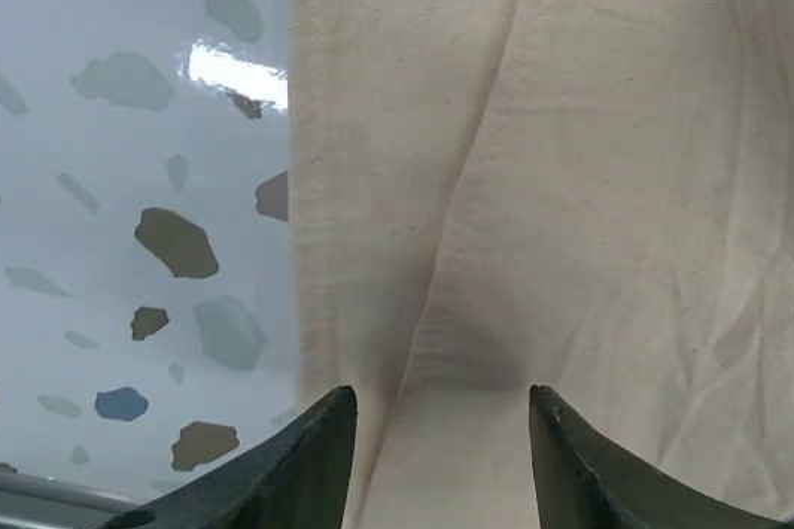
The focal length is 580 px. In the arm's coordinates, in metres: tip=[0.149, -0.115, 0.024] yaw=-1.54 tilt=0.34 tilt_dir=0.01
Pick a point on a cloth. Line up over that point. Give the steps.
Cloth: pixel (620, 172)
Spot straight below the gripper: (445, 365)
Offset right in the picture ≈ 0.042 m
Offset up in the picture ≈ 0.055 m
Picture right, in the arm's axes = (cos(yaw), sin(yaw)) = (cos(-1.54), sin(-1.54)) = (0.031, -1.000)
Picture up, in the arm's axes = (-sin(yaw), cos(yaw)) = (1.000, 0.031)
Move = offset right × picture right + offset up × picture up = 0.042 × (0.031, -1.000) + 0.055 × (1.000, 0.031) = (0.056, -0.040) m
Goal = tip + move = (0.149, -0.115) + (0.056, -0.040) = (0.205, -0.155) m
Length of the move = √(0.056² + (-0.040)²) = 0.069 m
Lined up before the move (within 0.02 m)? 0.069 ≥ 0.02, so no
